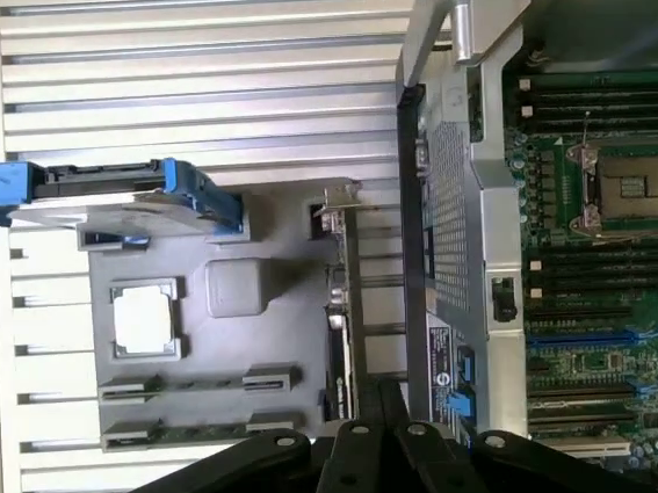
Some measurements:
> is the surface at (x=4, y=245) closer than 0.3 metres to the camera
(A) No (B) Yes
A
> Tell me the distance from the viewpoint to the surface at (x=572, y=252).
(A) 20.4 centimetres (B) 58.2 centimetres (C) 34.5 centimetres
C
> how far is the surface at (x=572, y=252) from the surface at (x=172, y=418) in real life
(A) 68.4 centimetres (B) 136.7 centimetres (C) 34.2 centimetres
C
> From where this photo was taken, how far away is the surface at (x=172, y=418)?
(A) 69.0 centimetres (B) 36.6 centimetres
B
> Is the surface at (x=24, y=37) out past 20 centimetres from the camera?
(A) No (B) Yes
B
